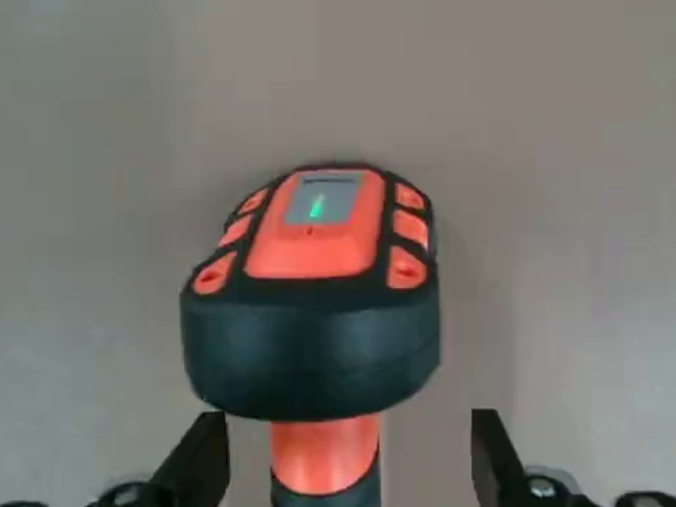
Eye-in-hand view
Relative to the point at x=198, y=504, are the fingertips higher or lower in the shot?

Higher.

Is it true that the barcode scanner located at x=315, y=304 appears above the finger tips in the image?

Yes.

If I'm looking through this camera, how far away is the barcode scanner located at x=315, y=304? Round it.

5 inches.

